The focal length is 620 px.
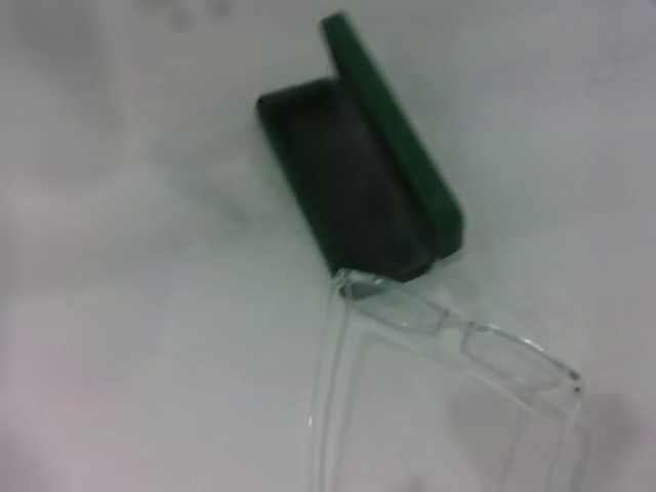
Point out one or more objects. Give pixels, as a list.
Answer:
- glasses [461,344]

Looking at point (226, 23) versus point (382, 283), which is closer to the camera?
point (382, 283)

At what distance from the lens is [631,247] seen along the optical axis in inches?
17.62

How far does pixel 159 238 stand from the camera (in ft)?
1.31

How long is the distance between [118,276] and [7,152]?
0.12m

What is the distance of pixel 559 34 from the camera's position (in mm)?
540

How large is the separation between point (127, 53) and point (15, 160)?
116 mm

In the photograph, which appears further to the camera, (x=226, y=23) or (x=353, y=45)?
(x=226, y=23)

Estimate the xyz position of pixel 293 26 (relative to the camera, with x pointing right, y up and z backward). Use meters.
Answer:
(-0.033, 0.178, -0.501)

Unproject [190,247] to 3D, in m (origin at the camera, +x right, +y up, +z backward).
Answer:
(-0.093, 0.000, -0.399)

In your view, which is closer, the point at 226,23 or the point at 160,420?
the point at 160,420

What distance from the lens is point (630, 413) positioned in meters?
0.39

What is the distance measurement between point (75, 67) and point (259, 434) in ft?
0.96

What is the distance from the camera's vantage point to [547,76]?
51.5cm

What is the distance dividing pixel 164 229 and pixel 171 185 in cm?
3.4

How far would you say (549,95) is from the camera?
0.51 metres

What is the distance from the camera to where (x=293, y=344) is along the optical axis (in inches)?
14.99

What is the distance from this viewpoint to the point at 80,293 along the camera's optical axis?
37.6 centimetres
